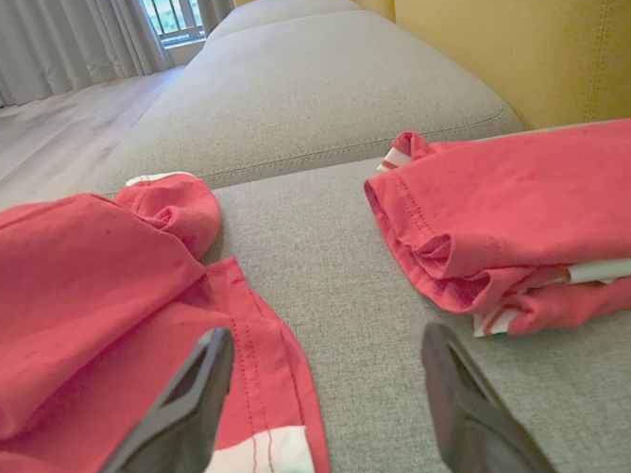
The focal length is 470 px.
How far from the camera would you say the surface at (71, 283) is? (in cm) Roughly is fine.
~19 cm
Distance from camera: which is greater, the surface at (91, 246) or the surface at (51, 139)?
the surface at (51, 139)
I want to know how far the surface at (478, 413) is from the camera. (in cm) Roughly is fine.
~7 cm
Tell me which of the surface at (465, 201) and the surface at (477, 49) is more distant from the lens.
the surface at (477, 49)
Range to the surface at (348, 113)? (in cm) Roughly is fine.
~58 cm
